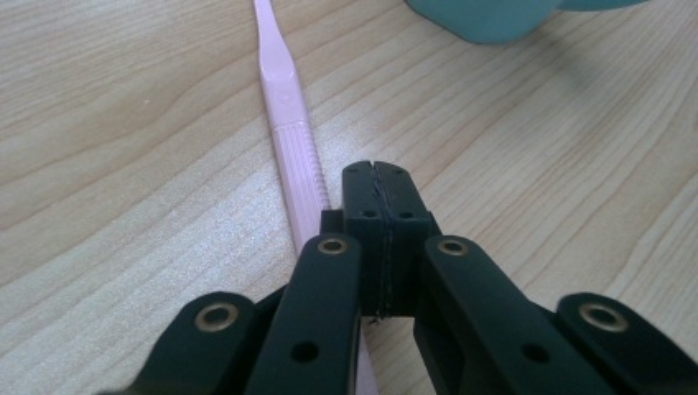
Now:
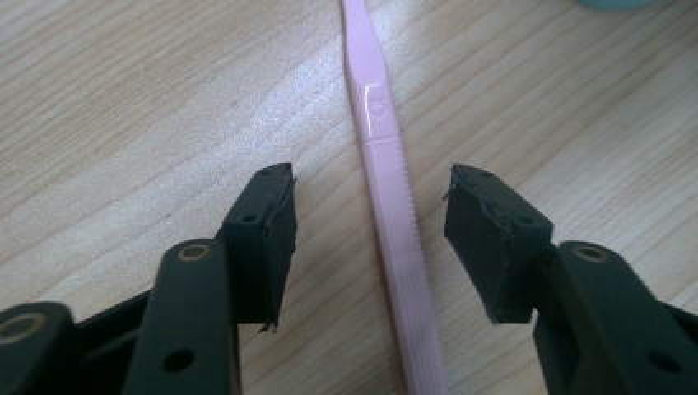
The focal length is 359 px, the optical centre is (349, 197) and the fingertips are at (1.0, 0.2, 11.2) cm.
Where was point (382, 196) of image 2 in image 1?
[290, 176]
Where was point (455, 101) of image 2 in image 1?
[365, 104]
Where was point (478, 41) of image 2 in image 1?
[381, 60]
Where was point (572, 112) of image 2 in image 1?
[472, 116]
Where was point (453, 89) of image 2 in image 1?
[362, 95]
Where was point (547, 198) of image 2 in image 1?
[464, 188]
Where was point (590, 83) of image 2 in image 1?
[483, 94]
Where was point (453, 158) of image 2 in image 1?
[367, 152]
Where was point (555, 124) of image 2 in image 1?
[459, 125]
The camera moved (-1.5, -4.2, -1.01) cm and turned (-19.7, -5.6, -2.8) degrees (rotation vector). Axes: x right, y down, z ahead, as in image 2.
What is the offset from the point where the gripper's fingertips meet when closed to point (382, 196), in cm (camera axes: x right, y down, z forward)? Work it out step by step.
Same point in image 1: (290, 176)
Lens distortion: small
Corrected for the turn = (290, 176) rotated by (19.7, 5.6, 2.8) degrees = (327, 43)
Parallax in y = 43 - 196 = -153 px
Pixels from centre = 43 - 197 = -154 px
Depth = (focal length · move down - pixels from centre · move ahead) / parallax = (359 · (-4.2) - (-154) · (-1.01)) / (-153) = (-1507.8 - 155.54) / (-153) = -1663.34 / (-153) = 10.9 cm
Right of the camera = (x - centre x) · depth / focal length = (382 - 349) · 10.9 / 359 = 1.0 cm
Down from the camera = (y - centre y) · depth / focal length = (196 - 197) · 10.9 / 359 = 0.0 cm
From the fingertips = (right, down, depth) - fingertips = (1.0, 0.0, 10.9) - (1.0, 0.2, 11.2) = (0.0, -0.2, -0.3) cm
Between the fingers? yes
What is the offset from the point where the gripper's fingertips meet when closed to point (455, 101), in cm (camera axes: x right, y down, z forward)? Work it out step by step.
Same point in image 1: (365, 104)
Lens distortion: small
Corrected for the turn = (365, 104) rotated by (19.7, 5.6, 2.8) degrees = (415, -47)
Parallax in y = -47 - 101 = -148 px
Pixels from centre = -47 - 197 = -244 px
Depth = (focal length · move down - pixels from centre · move ahead) / parallax = (359 · (-4.2) - (-244) · (-1.01)) / (-148) = (-1507.8 - 246.44) / (-148) = -1754.24 / (-148) = 11.9 cm
Right of the camera = (x - centre x) · depth / focal length = (455 - 349) · 11.9 / 359 = 3.5 cm
Down from the camera = (y - centre y) · depth / focal length = (101 - 197) · 11.9 / 359 = -3.2 cm
From the fingertips = (right, down, depth) - fingertips = (3.5, -3.2, 11.9) - (1.0, 0.2, 11.2) = (2.5, -3.4, 0.7) cm
Between the fingers? no
